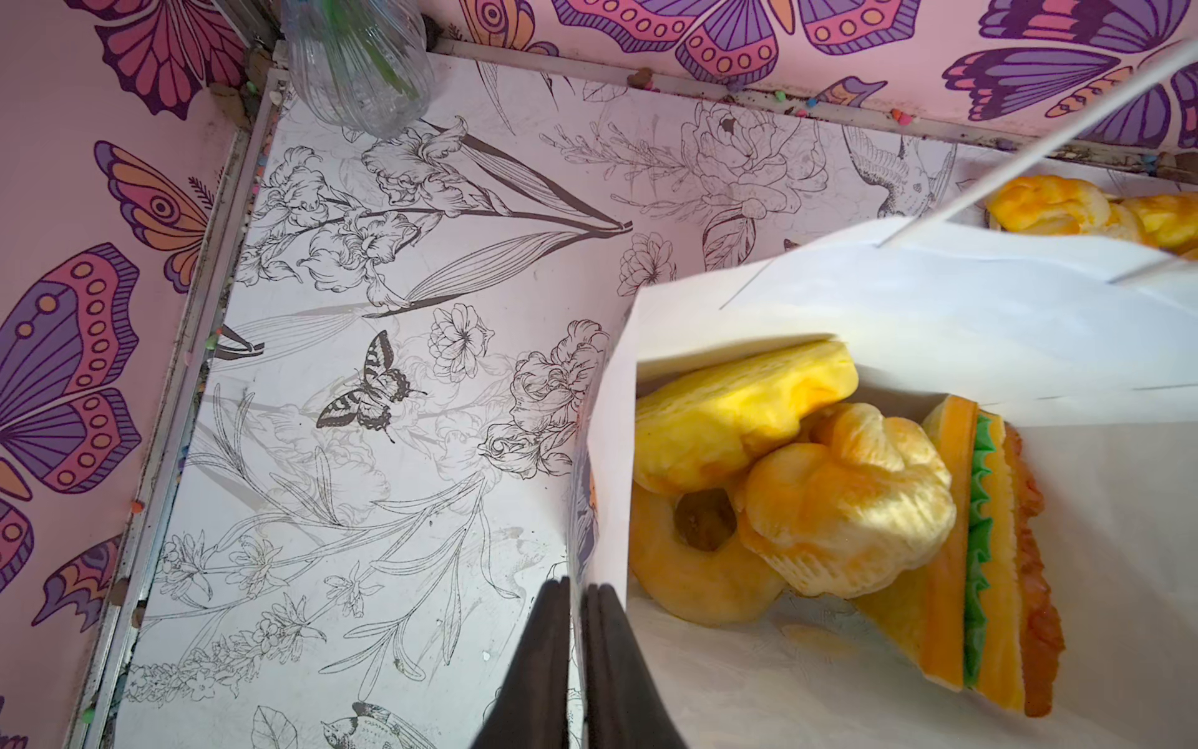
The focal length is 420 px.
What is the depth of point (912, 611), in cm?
17.4
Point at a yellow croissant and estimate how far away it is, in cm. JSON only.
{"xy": [846, 510], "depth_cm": 15.6}
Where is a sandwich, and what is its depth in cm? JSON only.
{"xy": [967, 615], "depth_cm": 16.8}
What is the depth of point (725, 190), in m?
0.391
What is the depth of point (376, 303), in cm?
36.5
